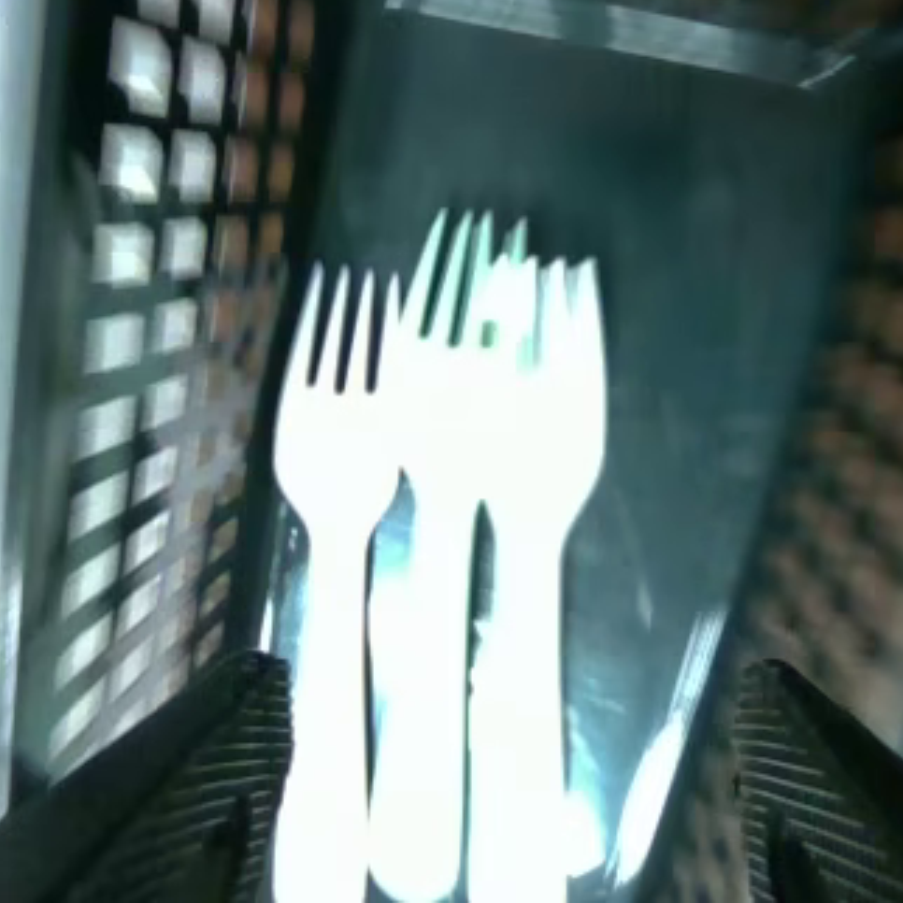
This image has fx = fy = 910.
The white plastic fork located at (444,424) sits 11cm from the gripper's fingertips.
